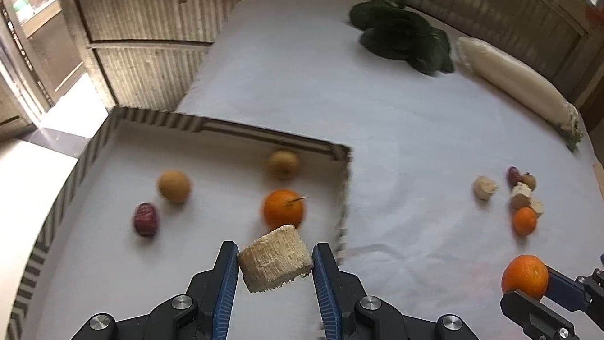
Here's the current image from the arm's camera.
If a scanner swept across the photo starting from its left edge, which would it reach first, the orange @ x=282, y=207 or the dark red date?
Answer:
the dark red date
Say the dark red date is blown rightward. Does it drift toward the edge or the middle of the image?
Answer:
the middle
